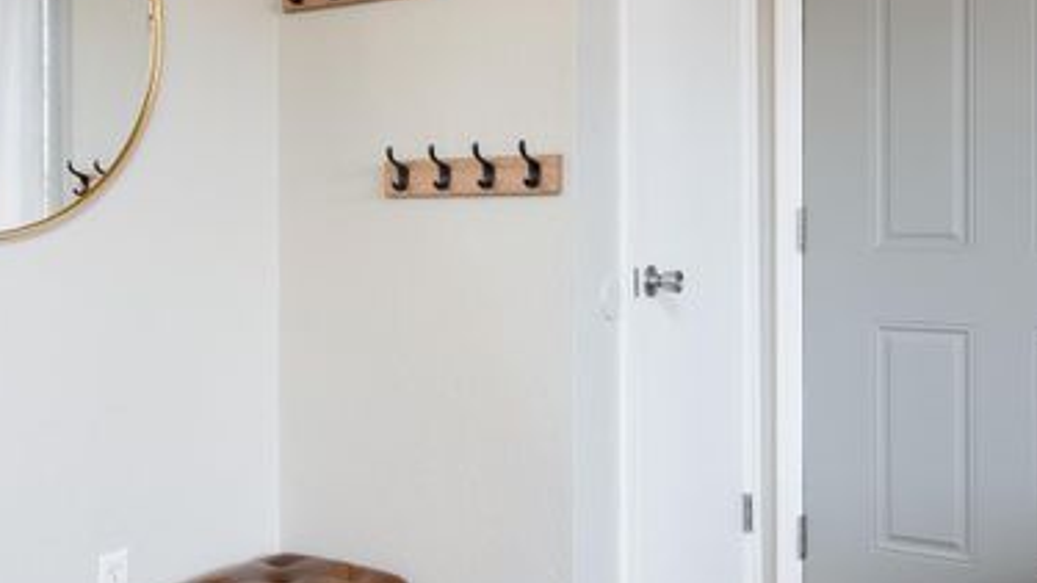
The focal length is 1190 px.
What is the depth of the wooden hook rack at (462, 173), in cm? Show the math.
Edge pixels: (382, 173), (564, 169)
Real size ≈ 35.4 cm
Apparent size = √((564 − 382)² + (173 − 169)²) = 182 px
Distance from the camera = focal length × real size / apparent size = 1190 × 35.4 / 182 = 231.5 cm
